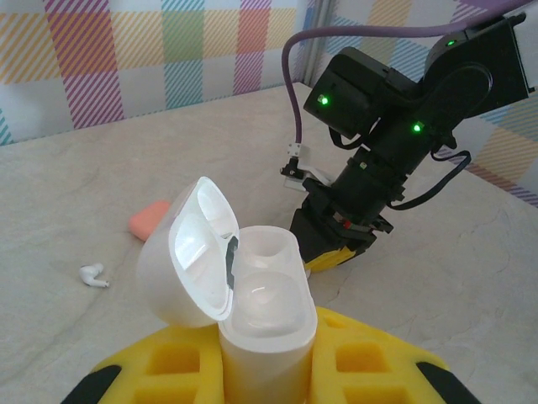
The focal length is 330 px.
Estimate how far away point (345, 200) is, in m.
0.329
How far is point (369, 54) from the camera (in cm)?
78.5
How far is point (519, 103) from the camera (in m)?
0.615
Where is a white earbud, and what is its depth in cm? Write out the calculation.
Pixel: (88, 273)
Opposite edges: (94, 264), (94, 285)
Size in the image = 285 - 264 = 21 px
Physical size ≈ 2.1 cm
Distance = focal length × physical size / size in the image = 330 × 2.1 / 21 = 33.0 cm
